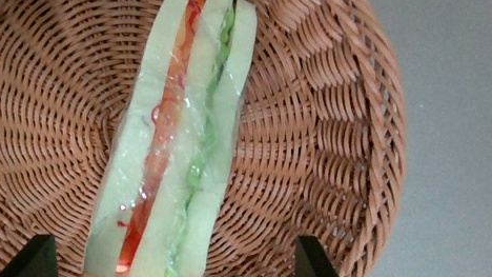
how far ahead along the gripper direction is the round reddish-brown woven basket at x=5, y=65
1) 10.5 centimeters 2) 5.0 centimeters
1) 10.5 centimeters

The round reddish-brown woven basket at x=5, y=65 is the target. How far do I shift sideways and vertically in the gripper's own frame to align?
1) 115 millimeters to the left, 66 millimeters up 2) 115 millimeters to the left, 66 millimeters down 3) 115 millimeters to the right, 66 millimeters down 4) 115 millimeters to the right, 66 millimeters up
1) 115 millimeters to the left, 66 millimeters up

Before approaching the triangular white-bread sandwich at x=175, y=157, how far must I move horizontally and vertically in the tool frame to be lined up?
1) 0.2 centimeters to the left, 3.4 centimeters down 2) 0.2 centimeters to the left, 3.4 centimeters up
2) 0.2 centimeters to the left, 3.4 centimeters up

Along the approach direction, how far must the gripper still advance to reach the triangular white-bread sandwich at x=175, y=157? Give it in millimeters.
7 millimeters.

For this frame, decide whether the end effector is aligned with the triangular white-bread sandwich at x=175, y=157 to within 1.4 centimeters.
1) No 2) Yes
1) No

